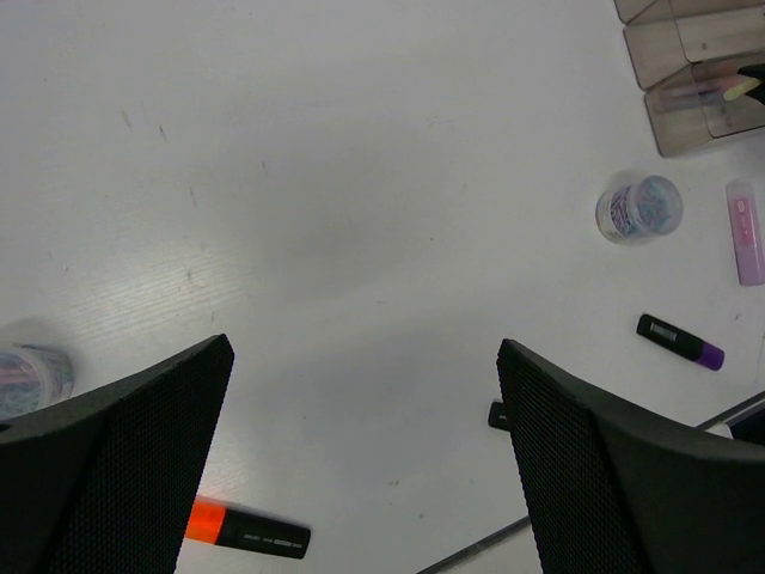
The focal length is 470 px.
If the gripper were to line up with the orange-capped highlighter located at (219, 525), would it shift left or right?
Answer: left
